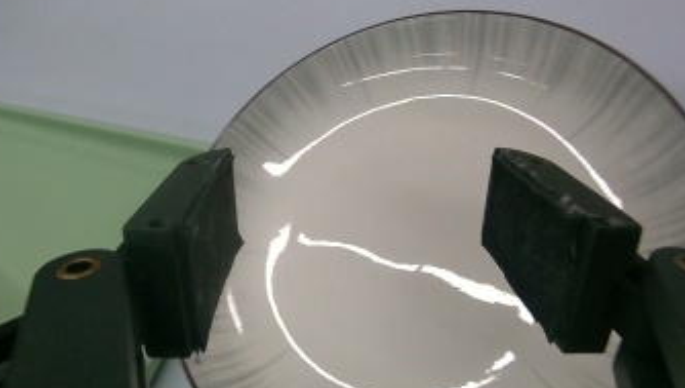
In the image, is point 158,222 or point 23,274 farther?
point 23,274

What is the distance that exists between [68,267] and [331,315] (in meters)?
0.111

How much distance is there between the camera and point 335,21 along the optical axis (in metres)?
0.260

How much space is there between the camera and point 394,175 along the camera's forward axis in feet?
0.621

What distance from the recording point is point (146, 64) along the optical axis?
1.010ft

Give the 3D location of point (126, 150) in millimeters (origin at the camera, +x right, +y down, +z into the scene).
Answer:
(-128, -26, 262)

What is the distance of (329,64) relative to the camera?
0.672 feet

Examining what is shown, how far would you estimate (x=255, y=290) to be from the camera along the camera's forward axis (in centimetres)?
18.2

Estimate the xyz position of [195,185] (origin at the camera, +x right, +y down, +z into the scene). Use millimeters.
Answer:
(-29, -2, 86)

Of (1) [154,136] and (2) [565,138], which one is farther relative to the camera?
(1) [154,136]

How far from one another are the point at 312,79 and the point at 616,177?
0.129 m

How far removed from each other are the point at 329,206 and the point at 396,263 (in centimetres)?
4.2

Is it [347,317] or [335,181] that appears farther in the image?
[335,181]

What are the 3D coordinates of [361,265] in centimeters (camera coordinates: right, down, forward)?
(0.8, 2.8, 17.4)

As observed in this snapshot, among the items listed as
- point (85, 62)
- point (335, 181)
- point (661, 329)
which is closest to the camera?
point (661, 329)

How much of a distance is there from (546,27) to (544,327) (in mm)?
124

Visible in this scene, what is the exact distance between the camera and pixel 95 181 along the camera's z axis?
0.259 meters

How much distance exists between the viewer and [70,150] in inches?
11.17

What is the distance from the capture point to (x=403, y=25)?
19.5 cm

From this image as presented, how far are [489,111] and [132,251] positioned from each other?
0.506 ft

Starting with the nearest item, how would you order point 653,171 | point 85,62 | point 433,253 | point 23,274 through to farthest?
point 653,171 → point 433,253 → point 23,274 → point 85,62

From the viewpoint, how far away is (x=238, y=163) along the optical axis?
20.1cm

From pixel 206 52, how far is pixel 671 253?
0.280 meters
